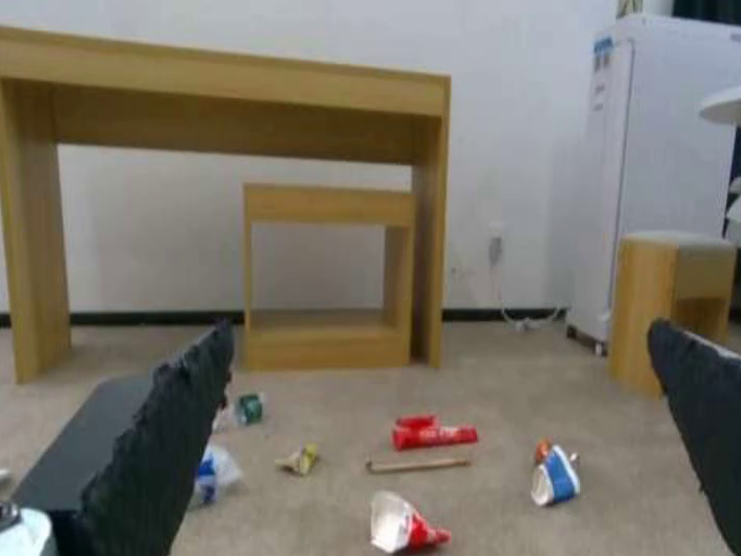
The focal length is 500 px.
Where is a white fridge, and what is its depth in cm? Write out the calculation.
Position in the image: (655, 172)
Opposite edges: (579, 177), (725, 198)
Size in pixels = sqrt((725 - 579)^2 + (198 - 177)^2) = 148 px
Actual size ≈ 61.5 cm
Depth = focal length * actual size / size in pixels = 500 * 61.5 / 148 = 207.8 cm
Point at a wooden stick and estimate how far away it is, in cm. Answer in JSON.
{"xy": [375, 467], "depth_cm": 118.5}
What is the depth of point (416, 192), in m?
2.006
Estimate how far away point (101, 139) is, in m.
1.805
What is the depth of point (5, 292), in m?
2.029
